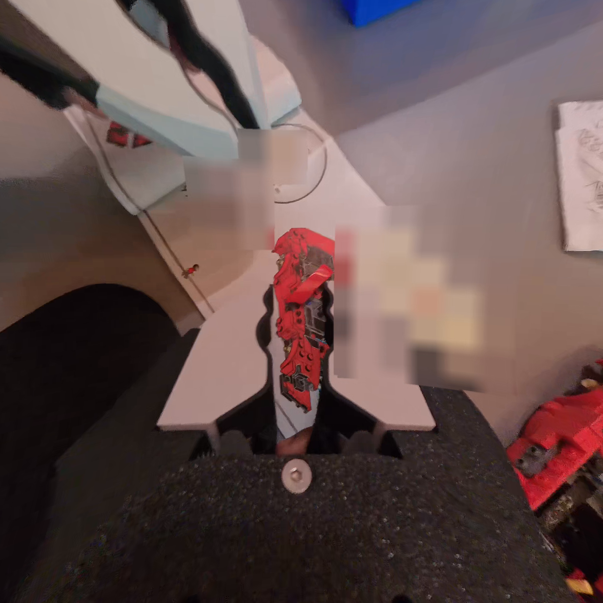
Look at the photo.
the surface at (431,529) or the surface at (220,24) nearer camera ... The surface at (431,529).
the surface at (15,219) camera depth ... 170 millimetres.
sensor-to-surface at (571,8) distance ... 165 millimetres.
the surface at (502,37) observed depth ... 165 millimetres.
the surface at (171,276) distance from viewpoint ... 156 millimetres.
